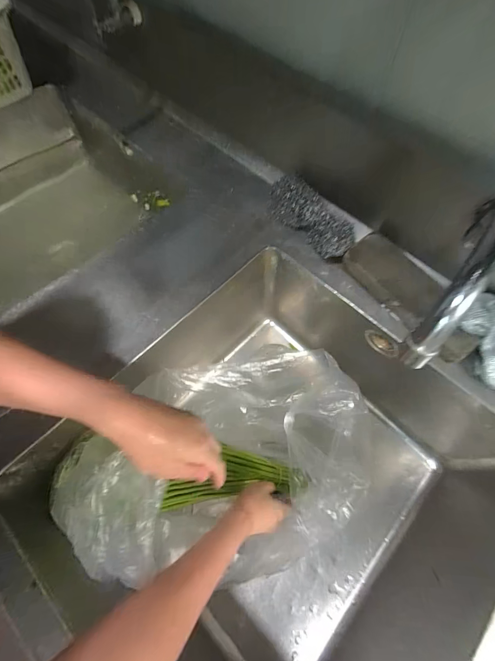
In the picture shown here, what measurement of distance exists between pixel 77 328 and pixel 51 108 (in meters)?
0.565

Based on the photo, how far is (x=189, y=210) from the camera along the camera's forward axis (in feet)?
1.811

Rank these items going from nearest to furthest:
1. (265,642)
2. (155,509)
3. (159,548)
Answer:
(155,509)
(159,548)
(265,642)

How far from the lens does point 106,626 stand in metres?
0.282

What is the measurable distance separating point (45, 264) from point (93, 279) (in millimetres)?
486

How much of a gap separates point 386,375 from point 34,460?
1.825 ft

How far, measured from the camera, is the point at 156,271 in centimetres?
50.4

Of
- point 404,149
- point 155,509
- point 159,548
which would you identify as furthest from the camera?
point 404,149

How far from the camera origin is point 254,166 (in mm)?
560

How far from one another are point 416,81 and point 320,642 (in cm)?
91.5

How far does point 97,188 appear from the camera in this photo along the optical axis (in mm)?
808

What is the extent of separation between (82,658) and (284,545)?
303 millimetres

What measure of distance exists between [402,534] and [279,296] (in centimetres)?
49.8

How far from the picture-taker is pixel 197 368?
491mm

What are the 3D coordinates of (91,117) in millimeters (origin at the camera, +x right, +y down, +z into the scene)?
(-335, -468, 673)

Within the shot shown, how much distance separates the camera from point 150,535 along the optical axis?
312 mm

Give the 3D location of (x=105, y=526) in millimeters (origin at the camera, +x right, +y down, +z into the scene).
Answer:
(-132, 184, 316)

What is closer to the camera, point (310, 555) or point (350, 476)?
point (350, 476)

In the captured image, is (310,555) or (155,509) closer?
(155,509)

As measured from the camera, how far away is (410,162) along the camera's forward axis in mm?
500

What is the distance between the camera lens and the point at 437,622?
0.484 meters

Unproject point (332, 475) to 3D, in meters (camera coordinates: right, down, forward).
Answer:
(0.145, 0.236, 0.514)

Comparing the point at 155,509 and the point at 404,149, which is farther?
the point at 404,149
